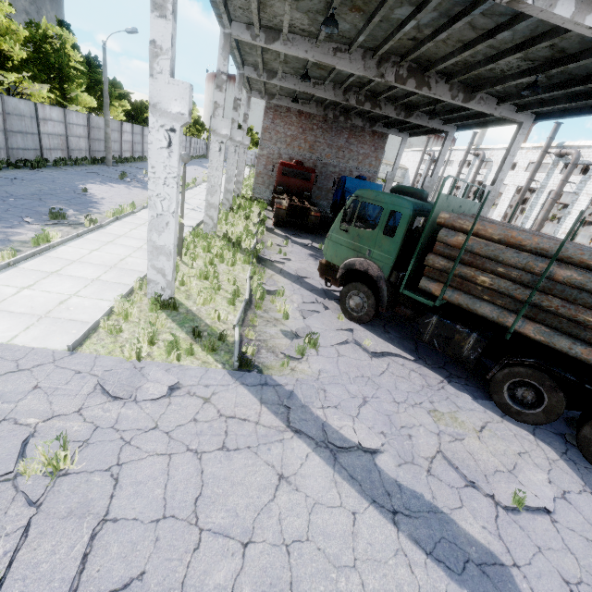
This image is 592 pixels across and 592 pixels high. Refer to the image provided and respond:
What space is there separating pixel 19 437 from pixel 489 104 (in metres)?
17.8

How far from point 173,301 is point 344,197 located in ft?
56.7

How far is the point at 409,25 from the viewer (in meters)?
8.58

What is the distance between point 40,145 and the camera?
2028cm

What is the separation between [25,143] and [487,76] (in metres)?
25.9

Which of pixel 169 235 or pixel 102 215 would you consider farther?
pixel 102 215

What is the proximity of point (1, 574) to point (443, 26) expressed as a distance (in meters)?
14.0

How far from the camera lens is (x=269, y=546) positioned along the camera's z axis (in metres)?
3.37

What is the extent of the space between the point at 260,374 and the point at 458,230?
204 inches

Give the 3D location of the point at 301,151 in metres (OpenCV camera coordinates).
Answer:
(0.43, -12.33, 25.20)

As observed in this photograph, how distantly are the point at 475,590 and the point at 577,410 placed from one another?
619 cm

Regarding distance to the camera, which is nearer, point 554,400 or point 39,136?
point 554,400

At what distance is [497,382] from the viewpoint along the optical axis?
6.49 meters

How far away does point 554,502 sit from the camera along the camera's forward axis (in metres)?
4.71

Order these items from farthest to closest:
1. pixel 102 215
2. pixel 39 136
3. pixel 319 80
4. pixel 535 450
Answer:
pixel 39 136
pixel 319 80
pixel 102 215
pixel 535 450

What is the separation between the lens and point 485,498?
4516 mm

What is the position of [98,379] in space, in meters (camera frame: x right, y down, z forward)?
(-3.20, 1.36, 4.79)

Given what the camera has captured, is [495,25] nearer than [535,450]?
No

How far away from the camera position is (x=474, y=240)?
618cm

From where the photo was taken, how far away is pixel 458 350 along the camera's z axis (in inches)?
265

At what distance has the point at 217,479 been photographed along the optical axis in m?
3.91

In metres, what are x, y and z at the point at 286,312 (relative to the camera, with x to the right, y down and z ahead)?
(-0.27, 0.44, 8.08)

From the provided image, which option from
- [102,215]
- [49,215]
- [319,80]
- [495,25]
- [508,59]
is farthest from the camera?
[319,80]
